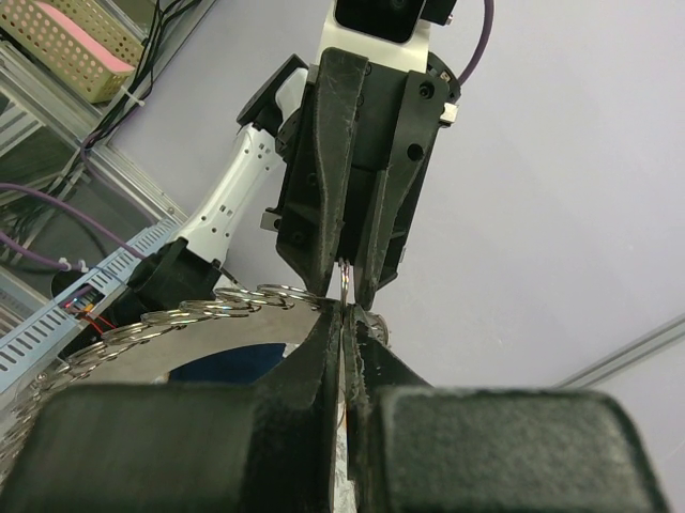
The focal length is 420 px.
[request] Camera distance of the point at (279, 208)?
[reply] approx. 22.6 centimeters
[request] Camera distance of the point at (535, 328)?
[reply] approx. 86.9 centimeters
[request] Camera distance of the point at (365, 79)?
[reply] approx. 20.3 centimeters
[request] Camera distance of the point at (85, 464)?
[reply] approx. 3.1 centimeters
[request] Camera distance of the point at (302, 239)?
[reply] approx. 21.2 centimeters
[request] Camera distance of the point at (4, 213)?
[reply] approx. 63.1 centimeters
